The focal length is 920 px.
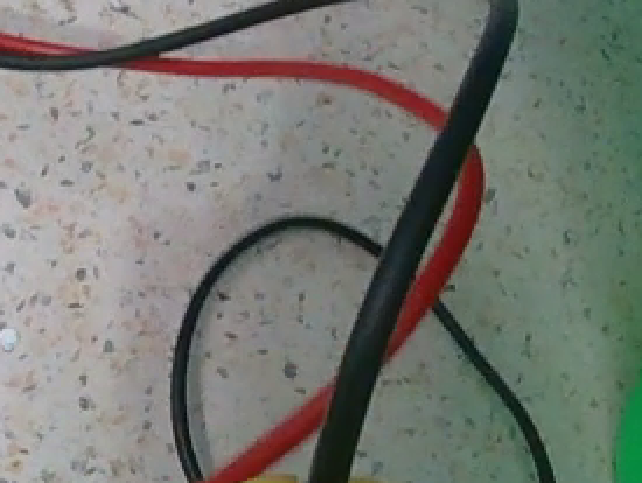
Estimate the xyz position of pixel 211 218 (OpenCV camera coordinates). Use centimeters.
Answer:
(-2.5, -0.5, 21.1)

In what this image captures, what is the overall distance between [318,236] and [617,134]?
0.104m

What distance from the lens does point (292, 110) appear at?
226 mm

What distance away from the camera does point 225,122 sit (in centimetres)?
21.8

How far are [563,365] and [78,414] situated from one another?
12.5 centimetres

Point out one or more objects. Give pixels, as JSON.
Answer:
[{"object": "black cable", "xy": [456, 124]}]

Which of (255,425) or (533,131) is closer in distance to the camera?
(255,425)

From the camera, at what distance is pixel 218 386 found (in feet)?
0.666

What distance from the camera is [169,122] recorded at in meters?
0.212

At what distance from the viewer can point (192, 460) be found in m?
0.196

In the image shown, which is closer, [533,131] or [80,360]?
[80,360]

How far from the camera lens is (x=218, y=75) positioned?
0.721 feet

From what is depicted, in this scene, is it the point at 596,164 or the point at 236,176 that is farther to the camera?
the point at 596,164

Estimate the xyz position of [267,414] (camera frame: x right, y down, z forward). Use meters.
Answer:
(-0.012, 0.038, 0.206)

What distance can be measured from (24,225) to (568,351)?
0.141m

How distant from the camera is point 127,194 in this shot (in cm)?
20.4

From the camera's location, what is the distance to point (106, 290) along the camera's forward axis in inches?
7.77

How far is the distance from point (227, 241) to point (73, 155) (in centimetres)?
4.0
